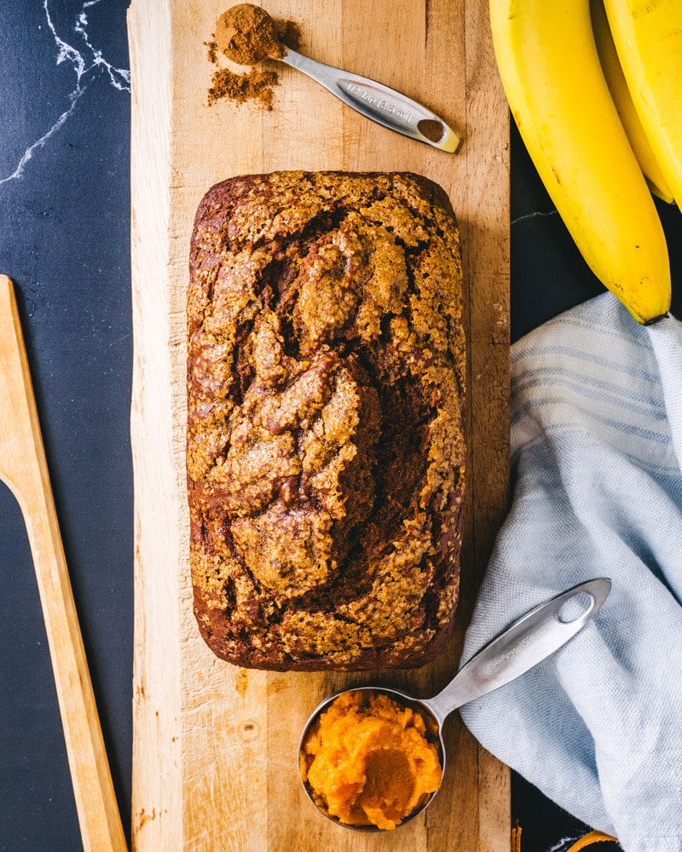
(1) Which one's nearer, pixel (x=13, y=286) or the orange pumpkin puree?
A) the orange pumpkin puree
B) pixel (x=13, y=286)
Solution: A
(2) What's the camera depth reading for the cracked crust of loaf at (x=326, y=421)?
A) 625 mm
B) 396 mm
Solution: B
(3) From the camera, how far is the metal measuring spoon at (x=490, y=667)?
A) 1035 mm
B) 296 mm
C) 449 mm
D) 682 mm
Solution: C
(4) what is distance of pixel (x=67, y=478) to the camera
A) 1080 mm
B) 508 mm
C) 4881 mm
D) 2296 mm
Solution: B
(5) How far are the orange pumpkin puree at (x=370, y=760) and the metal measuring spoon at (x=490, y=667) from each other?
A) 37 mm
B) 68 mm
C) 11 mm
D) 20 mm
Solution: B
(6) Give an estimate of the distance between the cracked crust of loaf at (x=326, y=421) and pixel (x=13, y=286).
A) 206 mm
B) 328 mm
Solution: A
